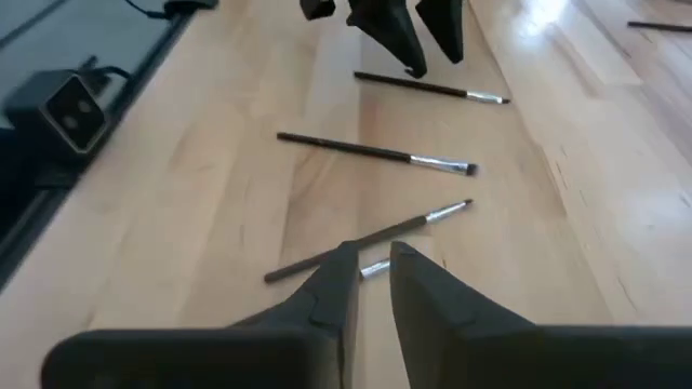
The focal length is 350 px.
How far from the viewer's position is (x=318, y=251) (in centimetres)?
21.0

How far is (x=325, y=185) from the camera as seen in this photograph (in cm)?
24.4

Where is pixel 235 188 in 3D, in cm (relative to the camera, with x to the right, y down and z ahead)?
(-7.4, -0.6, 24.0)

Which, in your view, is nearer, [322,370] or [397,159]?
[322,370]

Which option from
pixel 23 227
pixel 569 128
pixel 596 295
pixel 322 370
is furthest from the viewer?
pixel 569 128

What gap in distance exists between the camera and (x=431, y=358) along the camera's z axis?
7.2cm

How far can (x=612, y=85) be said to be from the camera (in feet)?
1.074

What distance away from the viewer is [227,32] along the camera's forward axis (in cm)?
38.2

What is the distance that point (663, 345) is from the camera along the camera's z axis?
0.035 metres

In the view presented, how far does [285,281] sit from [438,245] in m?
0.093

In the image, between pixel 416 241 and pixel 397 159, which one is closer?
pixel 416 241

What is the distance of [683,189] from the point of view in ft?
0.807

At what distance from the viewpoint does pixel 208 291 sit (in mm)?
193

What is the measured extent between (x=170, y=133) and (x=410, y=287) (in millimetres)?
255

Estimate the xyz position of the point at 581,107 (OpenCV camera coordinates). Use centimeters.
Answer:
(21.0, -7.9, 30.6)

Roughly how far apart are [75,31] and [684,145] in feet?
1.938

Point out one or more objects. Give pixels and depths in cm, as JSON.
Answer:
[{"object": "brush", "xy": [434, 216], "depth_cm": 22.6}]

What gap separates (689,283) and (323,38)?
357 millimetres
